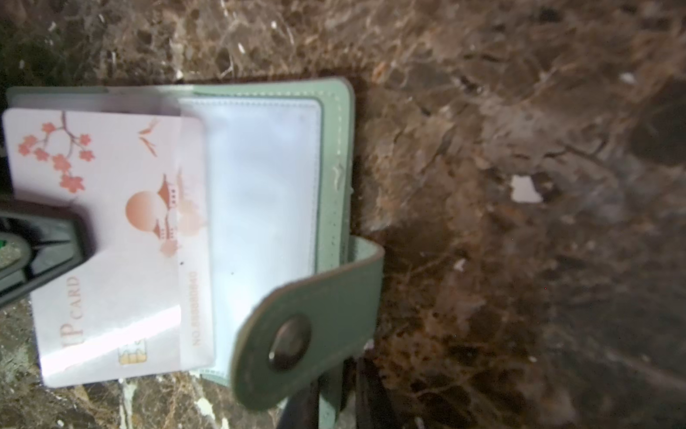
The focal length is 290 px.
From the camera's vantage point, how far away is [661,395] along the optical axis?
0.239 ft

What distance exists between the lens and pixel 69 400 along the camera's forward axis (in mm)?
162

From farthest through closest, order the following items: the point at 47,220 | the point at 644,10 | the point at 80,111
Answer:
the point at 80,111
the point at 47,220
the point at 644,10

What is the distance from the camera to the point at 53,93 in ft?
0.404

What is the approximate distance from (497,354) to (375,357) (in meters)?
0.035

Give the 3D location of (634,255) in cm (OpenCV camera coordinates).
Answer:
(6.8, 0.9, 7.0)

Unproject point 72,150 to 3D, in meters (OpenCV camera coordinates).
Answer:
(-0.104, -0.023, 0.109)

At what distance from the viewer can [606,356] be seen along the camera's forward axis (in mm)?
75

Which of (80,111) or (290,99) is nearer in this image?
(290,99)

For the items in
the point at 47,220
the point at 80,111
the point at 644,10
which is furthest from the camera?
the point at 80,111

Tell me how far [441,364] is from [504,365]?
1.7cm

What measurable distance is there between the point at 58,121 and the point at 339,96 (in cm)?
11.5

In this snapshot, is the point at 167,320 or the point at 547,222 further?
the point at 167,320

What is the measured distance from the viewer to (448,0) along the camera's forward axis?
0.074 metres

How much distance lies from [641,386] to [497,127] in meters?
0.068

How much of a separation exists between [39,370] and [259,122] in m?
0.207

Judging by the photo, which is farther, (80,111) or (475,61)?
(80,111)

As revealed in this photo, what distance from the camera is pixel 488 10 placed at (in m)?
0.072

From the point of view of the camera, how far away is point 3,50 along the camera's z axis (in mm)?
135

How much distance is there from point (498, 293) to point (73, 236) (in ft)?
0.428

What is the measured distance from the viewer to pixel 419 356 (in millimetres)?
91

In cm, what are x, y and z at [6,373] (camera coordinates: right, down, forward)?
(-21.7, 9.5, 18.3)

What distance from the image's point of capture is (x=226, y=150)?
9.2cm
